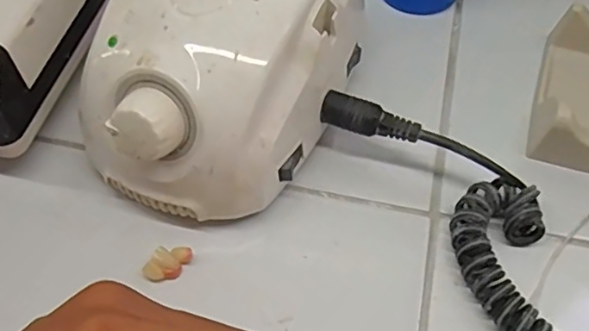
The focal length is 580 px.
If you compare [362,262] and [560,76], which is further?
[560,76]

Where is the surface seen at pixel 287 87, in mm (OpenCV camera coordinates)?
(-3, -32, 248)

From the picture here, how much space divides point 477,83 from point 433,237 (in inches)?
4.01

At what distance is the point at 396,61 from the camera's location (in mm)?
331

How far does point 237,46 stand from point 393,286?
0.408ft

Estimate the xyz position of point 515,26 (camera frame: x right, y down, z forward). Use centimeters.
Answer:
(12.8, -8.1, 35.3)

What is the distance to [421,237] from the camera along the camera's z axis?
0.900ft

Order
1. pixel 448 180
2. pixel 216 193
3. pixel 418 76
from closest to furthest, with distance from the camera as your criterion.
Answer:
pixel 216 193 → pixel 448 180 → pixel 418 76

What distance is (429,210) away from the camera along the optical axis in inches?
11.18

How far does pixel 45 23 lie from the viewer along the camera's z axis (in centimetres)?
27.0

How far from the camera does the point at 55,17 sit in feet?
0.912

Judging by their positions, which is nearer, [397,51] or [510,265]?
[510,265]

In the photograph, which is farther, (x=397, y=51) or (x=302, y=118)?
(x=397, y=51)

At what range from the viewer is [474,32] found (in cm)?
35.0

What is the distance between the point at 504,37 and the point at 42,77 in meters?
0.254

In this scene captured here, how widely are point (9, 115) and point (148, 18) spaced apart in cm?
7.8

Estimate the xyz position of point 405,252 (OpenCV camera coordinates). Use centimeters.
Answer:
(5.1, 4.0, 27.0)

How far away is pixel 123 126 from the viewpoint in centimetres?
23.1

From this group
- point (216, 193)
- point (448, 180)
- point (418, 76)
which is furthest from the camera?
point (418, 76)

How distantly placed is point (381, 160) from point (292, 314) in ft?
0.308

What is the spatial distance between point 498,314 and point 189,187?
5.52 inches

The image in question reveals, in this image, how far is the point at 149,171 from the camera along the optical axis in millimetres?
253

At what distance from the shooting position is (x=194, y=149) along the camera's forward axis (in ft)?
0.798
